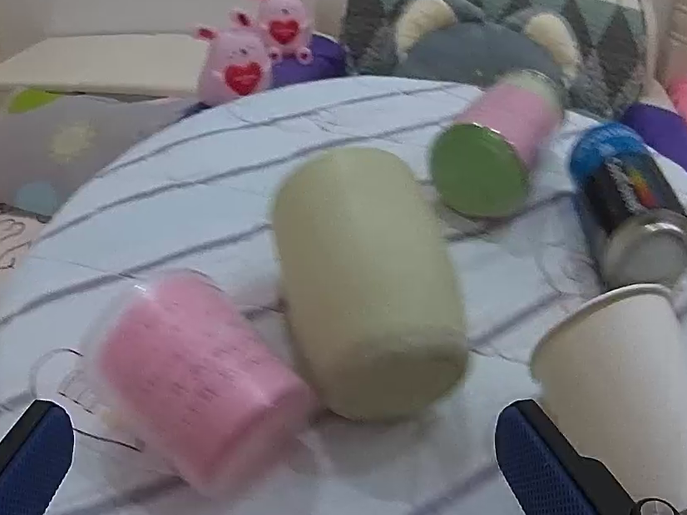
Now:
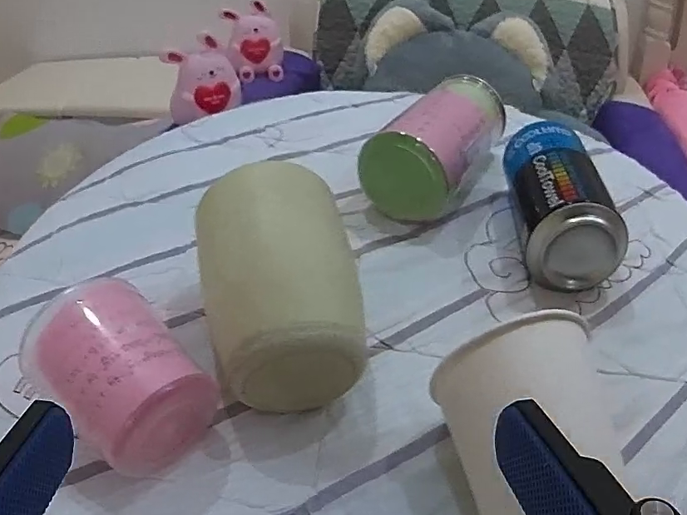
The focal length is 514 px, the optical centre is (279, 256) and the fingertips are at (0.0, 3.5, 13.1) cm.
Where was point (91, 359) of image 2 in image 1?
[176, 367]
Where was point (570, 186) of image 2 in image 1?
[648, 192]
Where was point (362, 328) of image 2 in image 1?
[465, 332]
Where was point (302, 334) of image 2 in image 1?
[416, 339]
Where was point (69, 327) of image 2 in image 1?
[144, 327]
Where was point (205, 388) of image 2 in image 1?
[301, 397]
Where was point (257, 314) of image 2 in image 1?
[365, 316]
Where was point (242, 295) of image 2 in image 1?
[347, 295]
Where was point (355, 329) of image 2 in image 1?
[462, 334]
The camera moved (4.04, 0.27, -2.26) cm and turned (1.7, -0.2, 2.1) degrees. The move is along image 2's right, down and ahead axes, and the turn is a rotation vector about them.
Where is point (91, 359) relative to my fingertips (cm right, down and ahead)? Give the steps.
In image 1: (176, 367)
Lens distortion: too large to triangulate
Depth ≈ 18.8 cm
Right of the camera ≈ -7.3 cm
Down from the camera ≈ 4.0 cm
From the fingertips = (right, down, depth) - fingertips = (-7.3, 4.0, 18.8) - (0.0, 3.5, 13.1) = (-7.3, 0.5, 5.7) cm
Between the fingers? no
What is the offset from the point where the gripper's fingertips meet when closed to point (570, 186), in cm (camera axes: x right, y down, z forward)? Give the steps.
In image 1: (648, 192)
Lens distortion: too large to triangulate
Depth ≈ 25.2 cm
Right of the camera ≈ 16.3 cm
Down from the camera ≈ -3.9 cm
From the fingertips = (right, down, depth) - fingertips = (16.3, -3.9, 25.2) - (0.0, 3.5, 13.1) = (16.3, -7.4, 12.1) cm
Between the fingers? no
